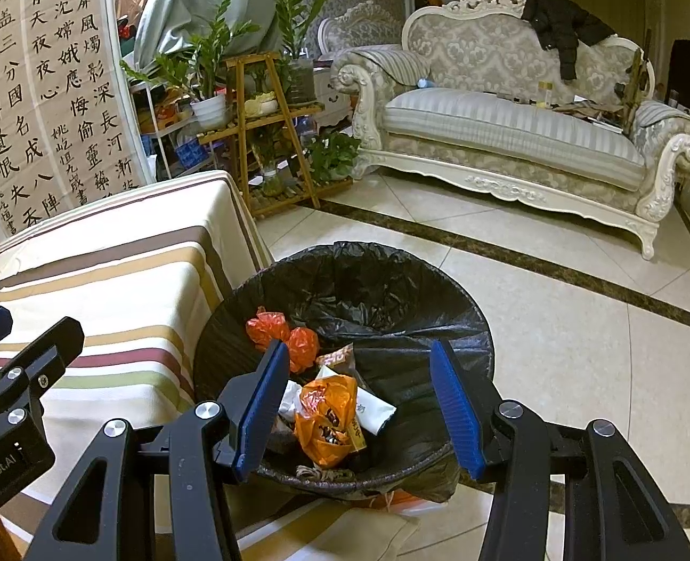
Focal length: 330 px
- Say the depth of the spot at pixel 243,143.
- 121.9 cm.
- I wonder if the spot at pixel 504,120 is further away from the camera than the spot at pixel 338,525.
- Yes.
- Let me know the depth of the spot at pixel 286,41.
- 111.0 cm.
- Work out how far the spot at pixel 312,465 is from the camera's viewpoint.
- 27.8 cm.
- What depth does the camera see the spot at pixel 230,95 at?
- 122.1 cm.
- I need the actual distance from the spot at pixel 312,465 to the spot at pixel 230,95, not the on-screen one.
- 144.3 cm.
- Give me the depth of the spot at pixel 450,256.
- 123.9 cm.
